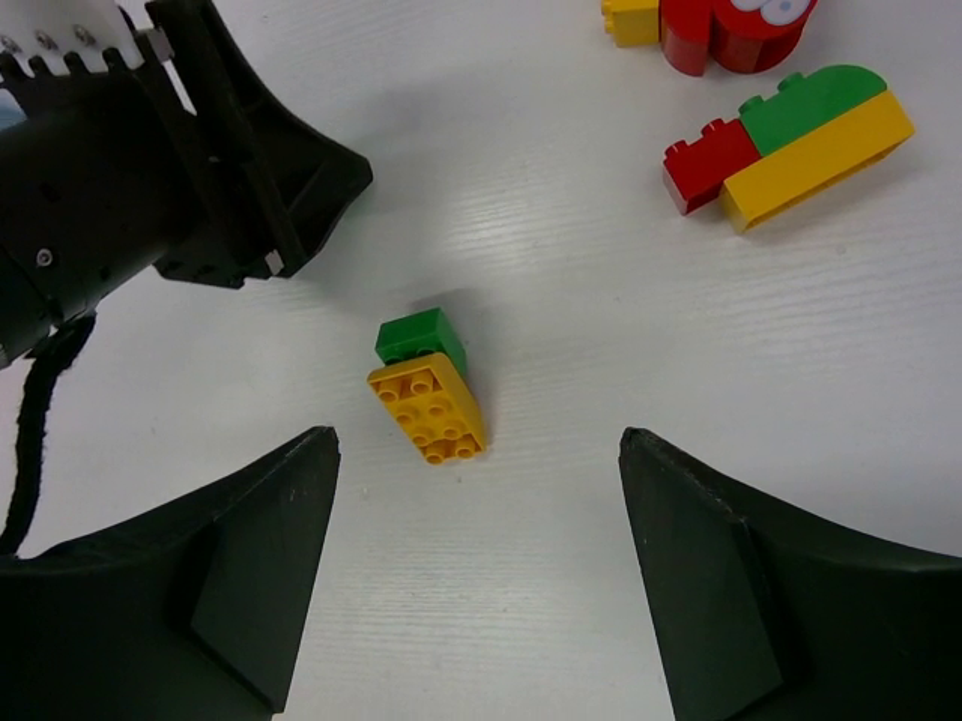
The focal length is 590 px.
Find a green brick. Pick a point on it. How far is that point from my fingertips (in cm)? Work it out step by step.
Where the fingertips would meet: pixel (476, 441), depth: about 14.9 cm
Green brick: pixel (423, 334), depth: about 26.4 cm
Ahead = object depth - fingertip depth = 26.4 - 14.9 = 11.5 cm
Right of the fingertips: about -2.3 cm
Down from the fingertips: about -3.1 cm
Distance = sqrt(ahead^2 + right^2 + down^2) = sqrt(11.5^2 + (-2.3)^2 + (-3.1)^2) = 12.1 cm
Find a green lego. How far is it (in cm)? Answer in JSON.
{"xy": [806, 104], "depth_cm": 21.8}
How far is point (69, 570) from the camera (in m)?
0.060
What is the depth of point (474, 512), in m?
0.294
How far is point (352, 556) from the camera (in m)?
0.315
